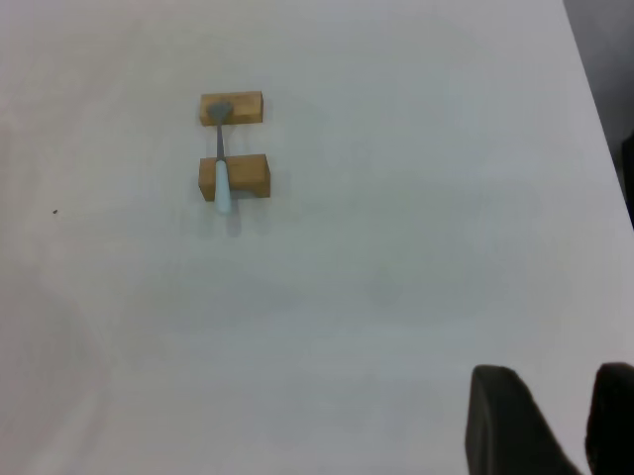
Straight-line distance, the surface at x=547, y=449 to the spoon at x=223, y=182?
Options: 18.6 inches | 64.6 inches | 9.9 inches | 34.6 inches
18.6 inches
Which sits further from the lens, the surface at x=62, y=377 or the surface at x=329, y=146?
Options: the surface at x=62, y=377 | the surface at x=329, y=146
the surface at x=329, y=146
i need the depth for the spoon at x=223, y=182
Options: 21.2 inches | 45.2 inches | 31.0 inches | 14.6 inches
21.2 inches
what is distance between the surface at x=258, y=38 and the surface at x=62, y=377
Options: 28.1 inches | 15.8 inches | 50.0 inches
15.8 inches
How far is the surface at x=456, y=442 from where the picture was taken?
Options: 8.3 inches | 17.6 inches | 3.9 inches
17.6 inches
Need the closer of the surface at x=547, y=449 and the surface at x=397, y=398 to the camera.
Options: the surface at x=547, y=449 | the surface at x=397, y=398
the surface at x=547, y=449
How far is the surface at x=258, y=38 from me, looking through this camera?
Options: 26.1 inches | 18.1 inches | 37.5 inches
26.1 inches
